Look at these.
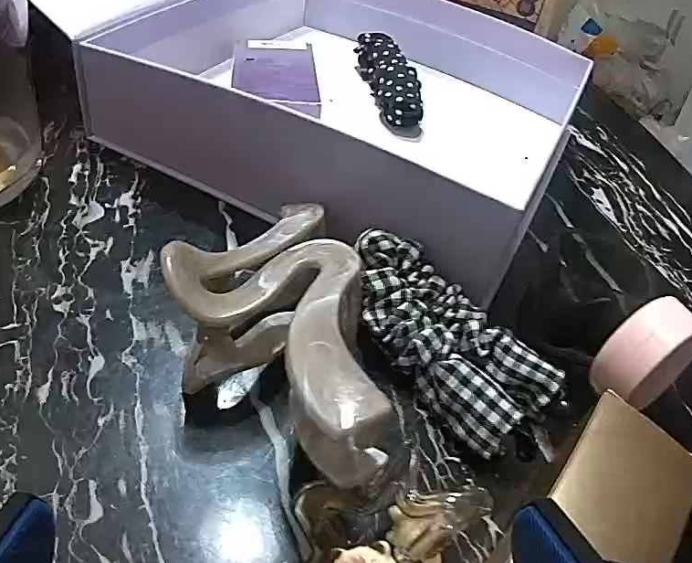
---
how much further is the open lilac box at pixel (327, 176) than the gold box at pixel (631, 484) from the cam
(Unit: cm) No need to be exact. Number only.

8

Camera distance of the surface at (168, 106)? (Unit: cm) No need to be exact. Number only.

24

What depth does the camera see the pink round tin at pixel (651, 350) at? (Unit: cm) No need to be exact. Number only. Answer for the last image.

17

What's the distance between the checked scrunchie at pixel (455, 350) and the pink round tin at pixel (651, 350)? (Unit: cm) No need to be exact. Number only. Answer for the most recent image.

7

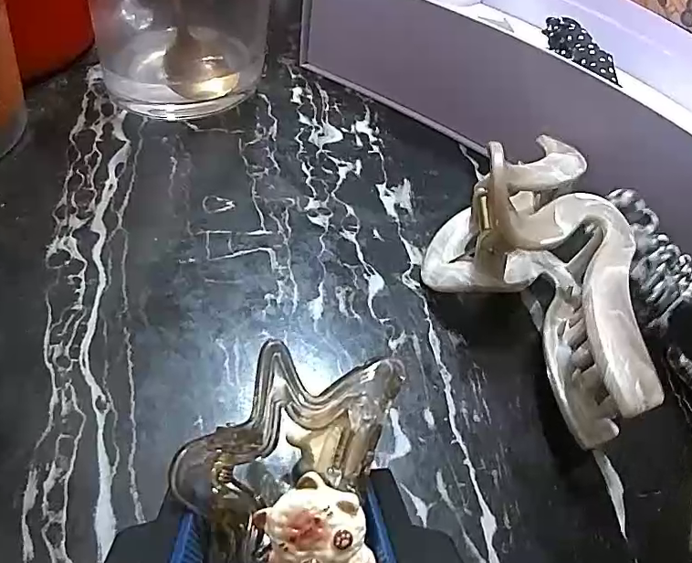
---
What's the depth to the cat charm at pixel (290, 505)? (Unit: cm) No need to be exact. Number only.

9

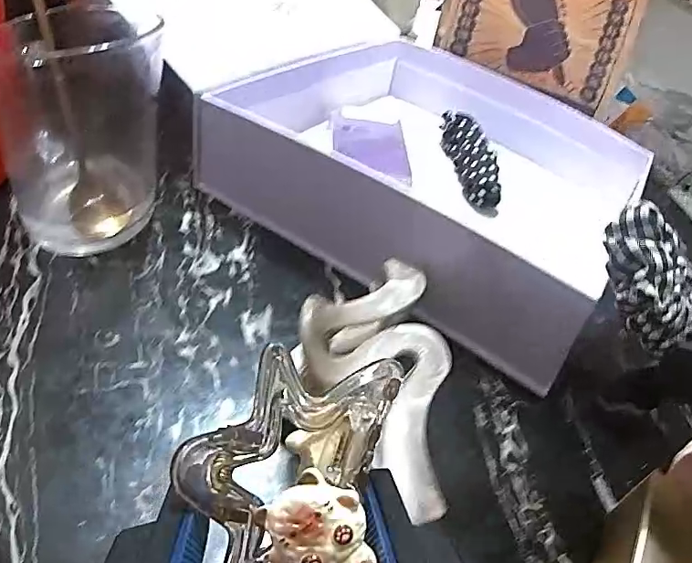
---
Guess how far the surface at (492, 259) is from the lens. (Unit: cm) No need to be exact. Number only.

23

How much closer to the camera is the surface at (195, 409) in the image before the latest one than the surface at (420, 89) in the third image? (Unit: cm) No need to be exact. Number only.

31

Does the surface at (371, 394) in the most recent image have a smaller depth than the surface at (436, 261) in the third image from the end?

yes

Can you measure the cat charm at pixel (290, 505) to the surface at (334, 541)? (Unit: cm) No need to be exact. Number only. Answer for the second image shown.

1

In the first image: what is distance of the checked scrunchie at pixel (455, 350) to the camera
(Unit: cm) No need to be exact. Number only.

19

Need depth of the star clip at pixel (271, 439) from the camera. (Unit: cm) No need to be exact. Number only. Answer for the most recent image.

11

